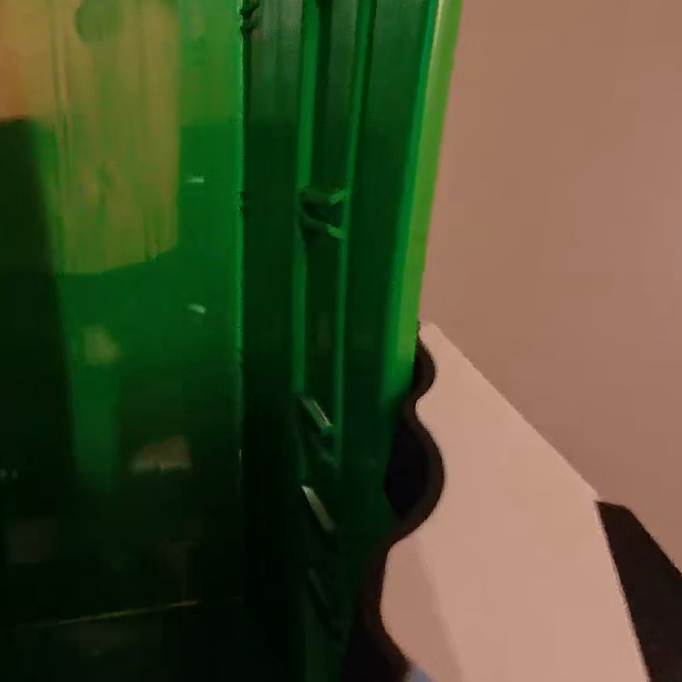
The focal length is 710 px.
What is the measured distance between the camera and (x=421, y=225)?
0.121m

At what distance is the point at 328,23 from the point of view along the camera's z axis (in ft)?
0.478

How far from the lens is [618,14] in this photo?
39.6 centimetres

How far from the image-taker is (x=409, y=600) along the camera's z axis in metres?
0.078

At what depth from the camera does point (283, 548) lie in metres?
0.179
